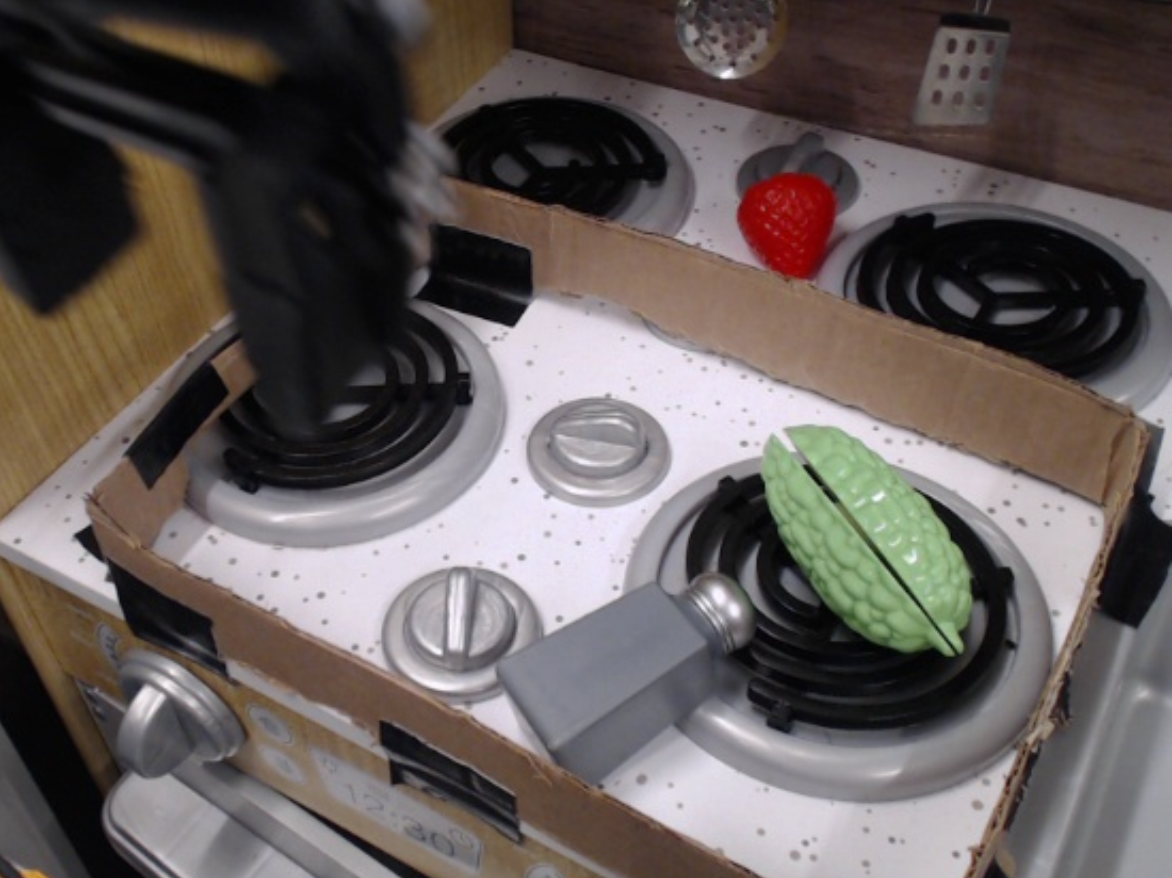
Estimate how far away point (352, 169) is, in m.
0.150
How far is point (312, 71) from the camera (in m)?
0.151
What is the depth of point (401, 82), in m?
0.144
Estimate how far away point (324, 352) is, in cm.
17.0
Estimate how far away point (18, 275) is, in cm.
20.5
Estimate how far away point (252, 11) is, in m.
0.140
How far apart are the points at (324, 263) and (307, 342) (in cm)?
1.2
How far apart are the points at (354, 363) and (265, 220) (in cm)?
4.3
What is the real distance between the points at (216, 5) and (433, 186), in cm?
3.1
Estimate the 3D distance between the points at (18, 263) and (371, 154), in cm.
8.2
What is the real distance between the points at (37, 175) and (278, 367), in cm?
5.9
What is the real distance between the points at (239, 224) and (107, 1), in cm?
2.8
